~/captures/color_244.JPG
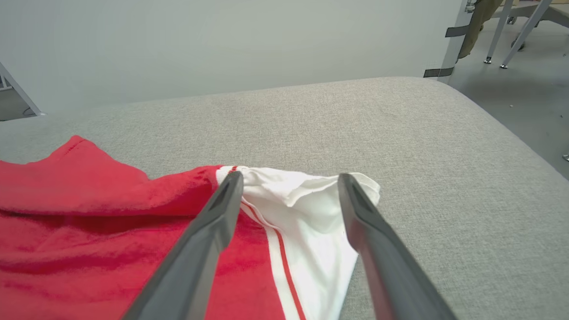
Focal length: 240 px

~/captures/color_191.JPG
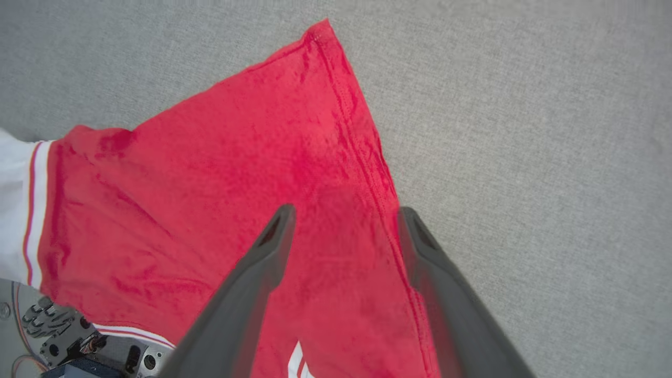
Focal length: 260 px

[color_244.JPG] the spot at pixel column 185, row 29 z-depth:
53.3 cm.
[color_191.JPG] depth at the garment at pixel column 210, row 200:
20.6 cm.
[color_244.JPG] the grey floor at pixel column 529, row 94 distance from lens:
109.5 cm.
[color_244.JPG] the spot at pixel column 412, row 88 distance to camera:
38.4 cm.
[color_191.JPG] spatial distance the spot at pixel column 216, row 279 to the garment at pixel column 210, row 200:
6.3 cm.
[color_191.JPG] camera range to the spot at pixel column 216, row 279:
20.1 cm.
